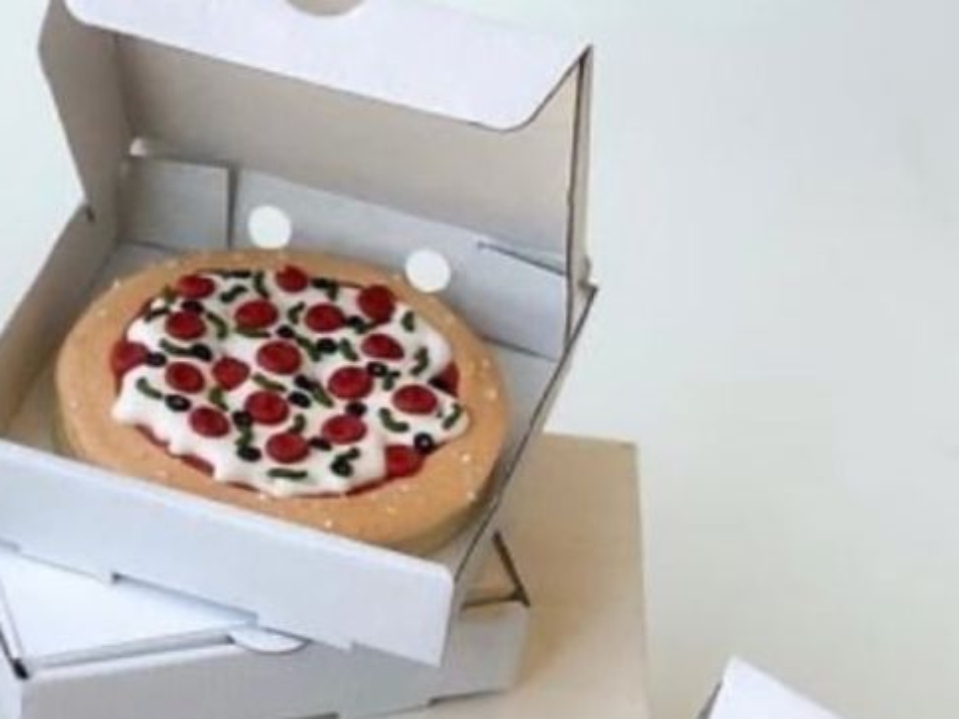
What depth does the camera see the white pizza box @ (165,634) at? Measure in centimetres. Tell me briefly. Answer: Looks like 85.1 centimetres.
How much is the distance from the white pizza box @ (165,634) to the white icing frosting @ (290,384)? Measure in centimetres. Tell me briefly. Answer: Straight line: 6.6 centimetres.
Which is closest to the camera between pixel (862,308) and pixel (217,702)? Tell me briefly. Answer: Pixel (217,702), I think.
Say the depth of the white icing frosting @ (290,384). Measure in centimetres. Tell me briefly. Answer: Roughly 88.8 centimetres.
50 centimetres: is pixel (261,173) farther than that from the camera? Answer: Yes
How far would I have to move to get from pixel (217,702) to the pizza-shaped cookie @ (290,392) in a straight line? Measure in centimetres. Tell me briefly. Answer: That's roughly 6.7 centimetres.
What is the depth value of the pizza-shaped cookie @ (290,392)? Measure in centimetres. Tell me briefly. Answer: Roughly 88.6 centimetres.
What's the camera depth reading for pixel (382,704)? Measure in centimetres. Tell me briefly. Answer: Around 87.2 centimetres.
